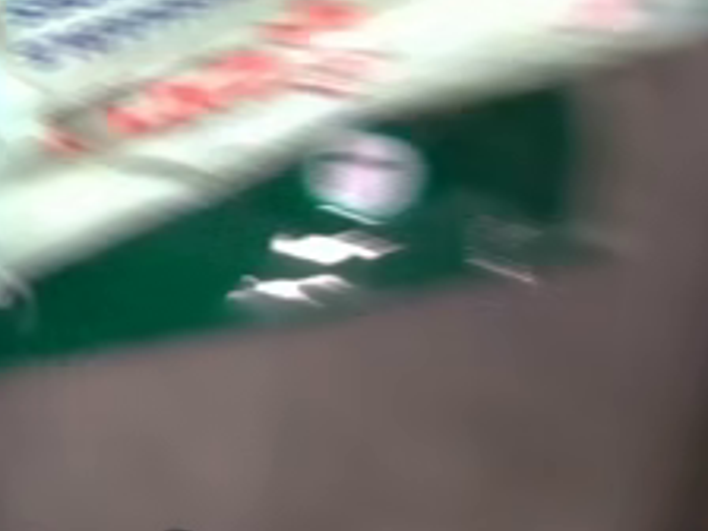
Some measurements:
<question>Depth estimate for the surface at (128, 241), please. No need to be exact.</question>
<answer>165 mm</answer>
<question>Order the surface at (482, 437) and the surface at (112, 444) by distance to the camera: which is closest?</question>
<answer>the surface at (112, 444)</answer>
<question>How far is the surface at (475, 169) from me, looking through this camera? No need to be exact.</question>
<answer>191 mm</answer>
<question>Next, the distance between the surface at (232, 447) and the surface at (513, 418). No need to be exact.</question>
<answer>58 mm</answer>
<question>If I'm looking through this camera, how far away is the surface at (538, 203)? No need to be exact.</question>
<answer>200 mm</answer>
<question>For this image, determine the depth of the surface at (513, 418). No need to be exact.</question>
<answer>214 mm</answer>
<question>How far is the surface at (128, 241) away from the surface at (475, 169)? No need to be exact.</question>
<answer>64 mm</answer>
